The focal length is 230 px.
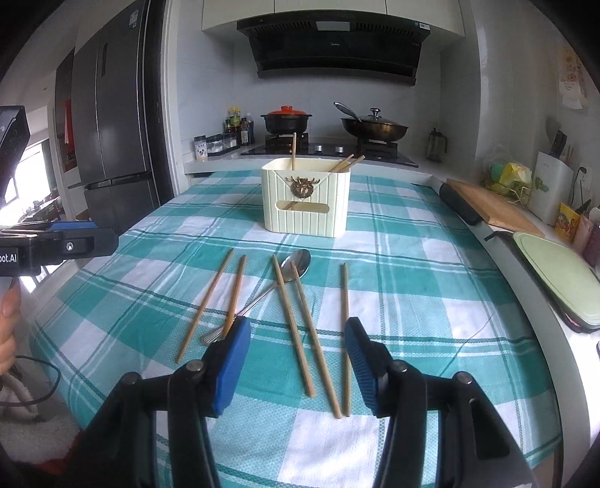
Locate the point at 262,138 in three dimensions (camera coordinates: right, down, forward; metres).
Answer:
(-0.212, -0.761, 1.302)

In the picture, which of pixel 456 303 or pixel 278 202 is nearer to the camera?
pixel 456 303

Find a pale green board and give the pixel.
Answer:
[559,274]

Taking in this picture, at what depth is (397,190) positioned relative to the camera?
684 millimetres

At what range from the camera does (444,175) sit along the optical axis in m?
0.730

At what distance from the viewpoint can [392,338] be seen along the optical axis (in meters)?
0.244

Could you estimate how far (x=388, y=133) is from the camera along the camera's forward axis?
2.729ft

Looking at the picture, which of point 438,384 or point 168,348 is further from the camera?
point 168,348

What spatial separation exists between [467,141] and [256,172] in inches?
37.11

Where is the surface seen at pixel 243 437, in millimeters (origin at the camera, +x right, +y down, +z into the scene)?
(-45, 154, 153)

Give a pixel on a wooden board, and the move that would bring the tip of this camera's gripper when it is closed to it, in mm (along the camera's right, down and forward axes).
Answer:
(491, 210), offset (458, -151, 258)

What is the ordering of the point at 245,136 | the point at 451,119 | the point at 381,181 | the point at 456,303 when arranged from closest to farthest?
the point at 456,303 < the point at 381,181 < the point at 451,119 < the point at 245,136

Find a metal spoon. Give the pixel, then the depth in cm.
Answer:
[296,263], 34.3 cm

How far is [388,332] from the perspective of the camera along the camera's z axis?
25.1cm

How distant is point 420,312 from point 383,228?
23.4 centimetres

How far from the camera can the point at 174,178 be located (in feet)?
2.836

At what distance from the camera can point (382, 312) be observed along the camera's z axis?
278 mm

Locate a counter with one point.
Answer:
[525, 285]

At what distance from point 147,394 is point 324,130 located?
1.424 metres

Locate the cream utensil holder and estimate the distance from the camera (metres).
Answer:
(306,203), 0.403 metres

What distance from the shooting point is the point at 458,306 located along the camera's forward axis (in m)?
0.272

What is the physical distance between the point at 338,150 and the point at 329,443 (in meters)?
0.955
